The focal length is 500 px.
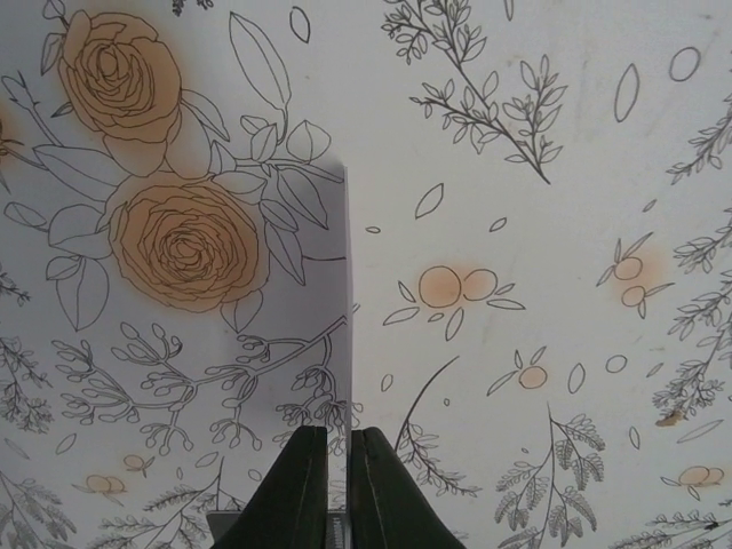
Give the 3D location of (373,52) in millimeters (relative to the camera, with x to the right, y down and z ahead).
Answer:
(1, -45, 100)

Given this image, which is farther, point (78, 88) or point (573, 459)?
point (573, 459)

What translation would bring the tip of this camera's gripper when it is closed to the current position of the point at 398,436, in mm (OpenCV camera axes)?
(15, 17, 63)

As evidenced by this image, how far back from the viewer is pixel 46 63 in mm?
99

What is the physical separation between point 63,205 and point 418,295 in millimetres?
91

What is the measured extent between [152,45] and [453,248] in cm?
8.1

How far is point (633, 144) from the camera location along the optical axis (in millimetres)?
111

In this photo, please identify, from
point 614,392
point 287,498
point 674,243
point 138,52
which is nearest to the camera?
point 287,498

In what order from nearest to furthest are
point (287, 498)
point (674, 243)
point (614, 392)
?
1. point (287, 498)
2. point (674, 243)
3. point (614, 392)

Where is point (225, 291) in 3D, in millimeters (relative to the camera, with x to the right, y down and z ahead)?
(-37, 4, 129)

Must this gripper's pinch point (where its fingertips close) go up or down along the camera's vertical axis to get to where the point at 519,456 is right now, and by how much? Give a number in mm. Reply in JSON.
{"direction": "down", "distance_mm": 25}

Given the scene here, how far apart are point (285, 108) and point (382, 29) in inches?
0.99

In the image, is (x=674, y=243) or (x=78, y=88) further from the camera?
(x=674, y=243)

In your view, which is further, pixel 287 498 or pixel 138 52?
pixel 138 52

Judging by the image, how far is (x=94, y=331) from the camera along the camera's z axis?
0.135 m

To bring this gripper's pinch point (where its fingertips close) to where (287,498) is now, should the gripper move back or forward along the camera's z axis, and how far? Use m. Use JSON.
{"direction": "back", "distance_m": 0.029}

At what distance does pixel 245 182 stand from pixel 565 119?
0.235 ft

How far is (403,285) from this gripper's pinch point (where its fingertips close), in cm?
4.8

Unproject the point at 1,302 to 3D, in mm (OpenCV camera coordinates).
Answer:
(-101, 8, 129)

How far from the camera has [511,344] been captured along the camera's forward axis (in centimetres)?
13.9

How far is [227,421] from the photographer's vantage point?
6.06 inches

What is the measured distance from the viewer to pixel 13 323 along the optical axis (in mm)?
133

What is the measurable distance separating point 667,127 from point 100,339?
0.151 meters

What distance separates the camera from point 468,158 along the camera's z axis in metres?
0.112

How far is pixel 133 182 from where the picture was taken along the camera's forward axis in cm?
11.3

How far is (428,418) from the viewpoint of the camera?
0.154 metres

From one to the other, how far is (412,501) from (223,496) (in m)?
0.132
